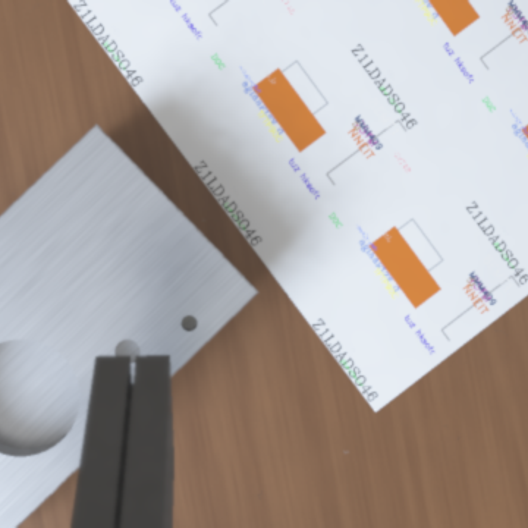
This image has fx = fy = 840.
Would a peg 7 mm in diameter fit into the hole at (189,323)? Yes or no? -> no
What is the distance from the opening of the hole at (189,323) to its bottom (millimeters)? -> 7 mm
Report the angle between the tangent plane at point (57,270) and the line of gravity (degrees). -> 90 deg
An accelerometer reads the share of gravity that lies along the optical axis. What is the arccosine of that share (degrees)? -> 6 deg
